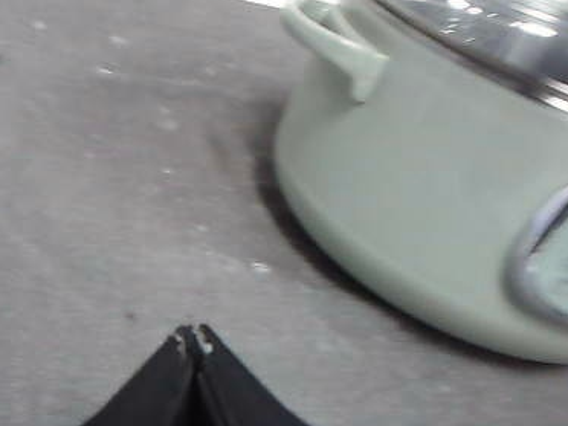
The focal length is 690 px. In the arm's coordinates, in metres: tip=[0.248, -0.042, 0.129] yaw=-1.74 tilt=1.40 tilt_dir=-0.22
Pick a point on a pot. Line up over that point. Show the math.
Pot: pixel (457, 193)
Where the gripper would land: below the image
Error right in the image ≈ 0.132 m
Error up in the image ≈ 0.175 m
Image right, in the arm's axes = (cos(yaw), sin(yaw)) = (cos(-1.74), sin(-1.74)) = (-0.168, -0.986)
Image up, in the arm's axes = (-sin(yaw), cos(yaw)) = (0.986, -0.168)
Move = error right × image right + error up × image up = 0.132 × (-0.168, -0.986) + 0.175 × (0.986, -0.168) = (0.150, -0.160) m
Goal = tip + move = (0.248, -0.042) + (0.150, -0.160) = (0.398, -0.202) m
Length of the move = √(0.150² + (-0.160)²) = 0.219 m
Lined up already (within 0.02 m)? 0.219 ≥ 0.02, so no
